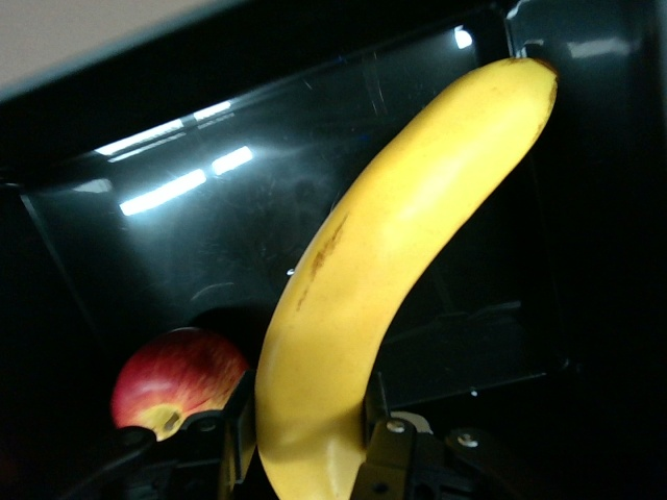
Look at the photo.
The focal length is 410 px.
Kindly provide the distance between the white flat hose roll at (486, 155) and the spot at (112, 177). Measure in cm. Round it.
no white flat hose roll in view
From the camera's point of view, which is nearer: the spot at (55, 123) or the glossy box floor at (208, 240)?
spot at (55, 123)
Give the depth of the spot at (67, 33) relative to the camera. Measure in cm. Round it.
16
How far away does the banana at (406, 229) sit from the point where this was shot? Measure in cm. Round it.
12
